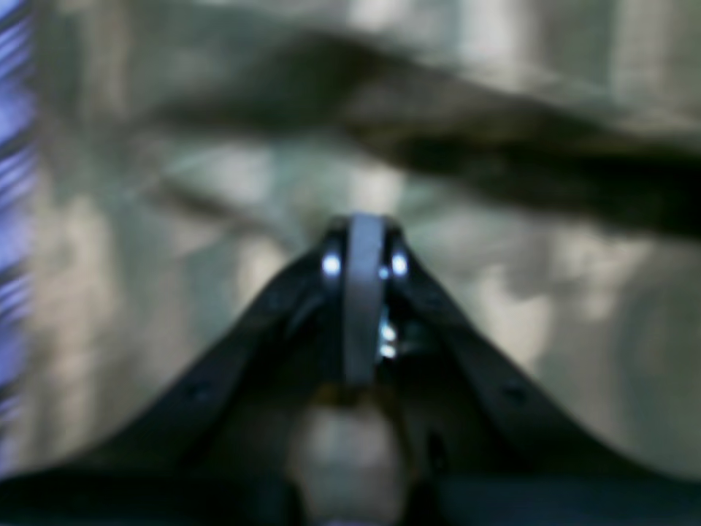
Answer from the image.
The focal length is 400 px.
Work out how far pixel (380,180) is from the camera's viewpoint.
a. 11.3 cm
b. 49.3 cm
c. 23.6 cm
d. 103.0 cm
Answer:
a.
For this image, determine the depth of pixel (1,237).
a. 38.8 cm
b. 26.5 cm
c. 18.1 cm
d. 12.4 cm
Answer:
d.
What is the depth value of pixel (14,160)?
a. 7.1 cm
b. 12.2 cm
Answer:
b.
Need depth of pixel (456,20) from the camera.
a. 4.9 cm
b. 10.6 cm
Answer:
b.
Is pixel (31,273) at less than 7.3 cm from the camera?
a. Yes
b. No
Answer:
b.
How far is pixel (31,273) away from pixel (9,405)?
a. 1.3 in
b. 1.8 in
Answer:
b.
